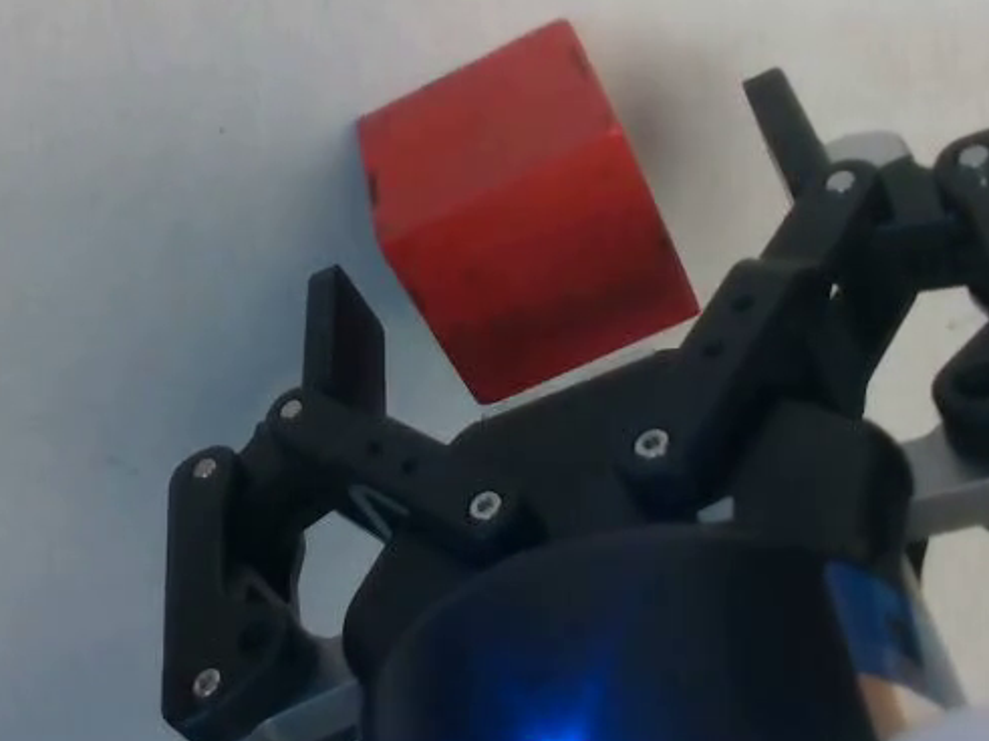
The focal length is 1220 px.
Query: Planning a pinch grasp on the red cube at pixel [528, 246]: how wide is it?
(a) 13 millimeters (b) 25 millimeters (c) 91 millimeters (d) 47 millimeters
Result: d
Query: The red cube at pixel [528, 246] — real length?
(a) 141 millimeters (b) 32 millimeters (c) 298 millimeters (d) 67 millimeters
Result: d
